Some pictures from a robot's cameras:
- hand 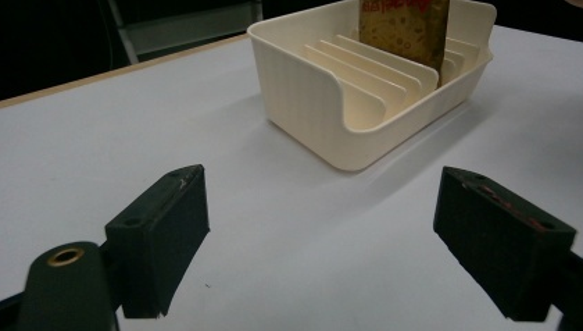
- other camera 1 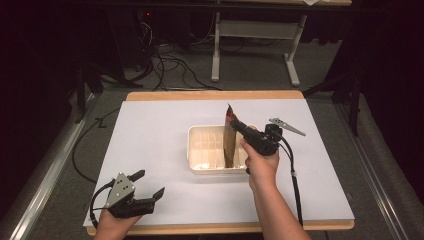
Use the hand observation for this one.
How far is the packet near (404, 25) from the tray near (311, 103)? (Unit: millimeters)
153
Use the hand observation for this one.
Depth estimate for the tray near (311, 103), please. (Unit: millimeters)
238
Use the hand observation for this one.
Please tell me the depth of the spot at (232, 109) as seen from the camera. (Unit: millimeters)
345
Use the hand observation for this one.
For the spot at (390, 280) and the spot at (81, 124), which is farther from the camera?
spot at (81, 124)
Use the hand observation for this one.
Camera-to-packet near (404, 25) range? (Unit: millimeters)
306
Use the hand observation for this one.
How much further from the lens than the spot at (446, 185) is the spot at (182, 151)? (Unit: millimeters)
199
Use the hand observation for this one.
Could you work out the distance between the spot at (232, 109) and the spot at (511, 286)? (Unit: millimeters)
314
